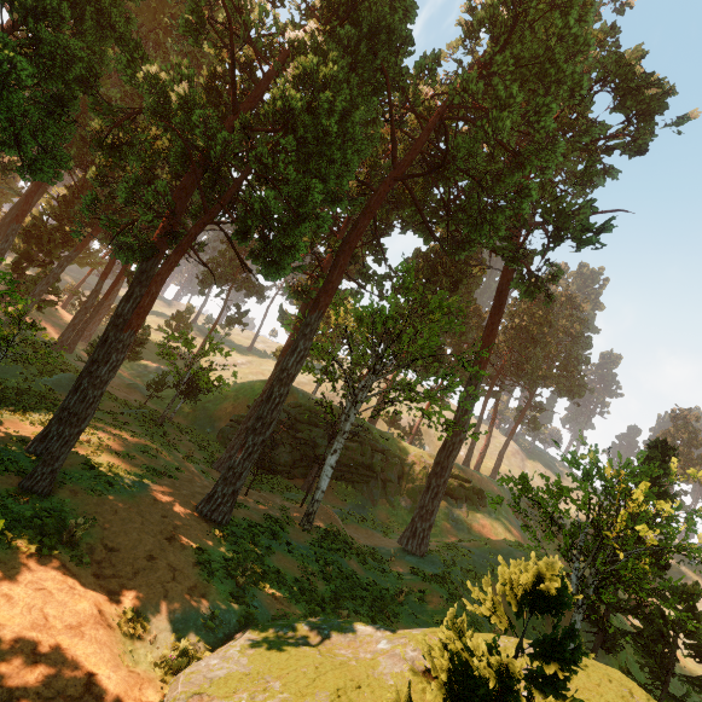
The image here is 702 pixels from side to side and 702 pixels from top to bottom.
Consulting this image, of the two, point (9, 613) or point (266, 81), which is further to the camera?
point (266, 81)

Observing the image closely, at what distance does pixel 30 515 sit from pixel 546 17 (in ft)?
111

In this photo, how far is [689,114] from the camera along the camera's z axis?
83.9ft

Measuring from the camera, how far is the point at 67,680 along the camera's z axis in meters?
7.31

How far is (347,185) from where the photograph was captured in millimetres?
20626

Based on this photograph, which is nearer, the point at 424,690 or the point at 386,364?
the point at 424,690

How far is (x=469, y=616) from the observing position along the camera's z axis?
780 inches

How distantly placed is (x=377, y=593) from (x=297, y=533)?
491 centimetres

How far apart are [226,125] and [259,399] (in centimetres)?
1651

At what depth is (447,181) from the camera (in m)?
25.1

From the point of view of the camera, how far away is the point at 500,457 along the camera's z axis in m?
62.2

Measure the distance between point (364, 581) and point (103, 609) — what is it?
1324 cm

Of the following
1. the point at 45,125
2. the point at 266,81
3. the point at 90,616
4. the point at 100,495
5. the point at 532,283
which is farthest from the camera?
the point at 532,283

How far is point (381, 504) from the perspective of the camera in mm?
37621

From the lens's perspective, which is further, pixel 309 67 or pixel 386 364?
pixel 386 364

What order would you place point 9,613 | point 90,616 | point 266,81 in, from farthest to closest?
point 266,81 → point 90,616 → point 9,613

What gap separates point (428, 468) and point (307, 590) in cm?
2861

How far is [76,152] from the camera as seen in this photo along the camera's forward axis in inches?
1262

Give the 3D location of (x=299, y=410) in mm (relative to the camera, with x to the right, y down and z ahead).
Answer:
(-5004, 5737, 37084)

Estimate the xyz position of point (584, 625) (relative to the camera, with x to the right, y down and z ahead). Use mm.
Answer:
(17616, 20761, 29232)

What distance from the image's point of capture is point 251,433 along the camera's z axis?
17558 millimetres

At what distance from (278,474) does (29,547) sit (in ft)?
86.1

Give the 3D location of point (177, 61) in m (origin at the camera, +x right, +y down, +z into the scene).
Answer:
(-7.66, -12.74, 17.05)
